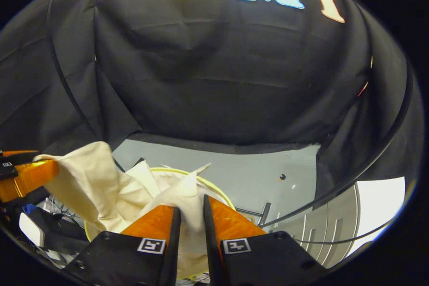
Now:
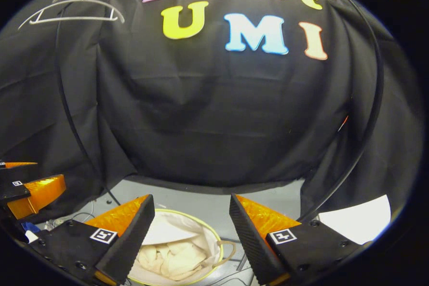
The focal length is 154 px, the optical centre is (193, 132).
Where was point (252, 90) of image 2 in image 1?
[268, 37]
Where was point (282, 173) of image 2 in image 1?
[299, 134]
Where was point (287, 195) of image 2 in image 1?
[302, 160]
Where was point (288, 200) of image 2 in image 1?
[303, 166]
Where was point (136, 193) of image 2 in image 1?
[140, 154]
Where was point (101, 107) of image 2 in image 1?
[100, 63]
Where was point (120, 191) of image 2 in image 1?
[123, 153]
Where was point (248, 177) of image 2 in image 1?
[262, 136]
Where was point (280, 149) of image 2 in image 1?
[298, 106]
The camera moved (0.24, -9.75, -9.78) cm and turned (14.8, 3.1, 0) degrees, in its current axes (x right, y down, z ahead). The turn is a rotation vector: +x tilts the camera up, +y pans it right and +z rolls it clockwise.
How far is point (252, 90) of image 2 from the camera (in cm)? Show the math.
Match in image 1: (268, 37)
Lens distortion: too large to triangulate
Depth ≈ 77.2 cm
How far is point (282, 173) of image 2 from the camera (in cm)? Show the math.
Match in image 1: (299, 134)
Lens distortion: too large to triangulate
Depth ≈ 100.9 cm
